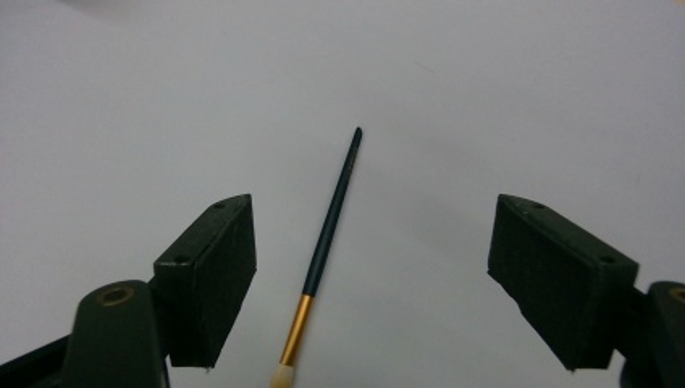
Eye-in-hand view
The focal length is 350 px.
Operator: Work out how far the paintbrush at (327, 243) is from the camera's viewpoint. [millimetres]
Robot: The distance between the lens and the paintbrush at (327, 243) is 199 mm.
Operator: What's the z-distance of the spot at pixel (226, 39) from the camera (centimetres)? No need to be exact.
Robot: From where the picture was taken, the spot at pixel (226, 39) is about 25 cm away.
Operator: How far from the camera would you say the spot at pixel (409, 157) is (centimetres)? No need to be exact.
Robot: The spot at pixel (409, 157) lies at roughly 22 cm from the camera.
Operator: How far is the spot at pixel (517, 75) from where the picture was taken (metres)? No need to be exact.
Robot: The z-distance from the camera to the spot at pixel (517, 75) is 0.25 m.
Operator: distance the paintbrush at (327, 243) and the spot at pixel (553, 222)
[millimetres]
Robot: distance from the paintbrush at (327, 243) to the spot at pixel (553, 222) is roughly 132 mm
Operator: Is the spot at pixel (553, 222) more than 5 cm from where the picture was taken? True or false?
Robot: True
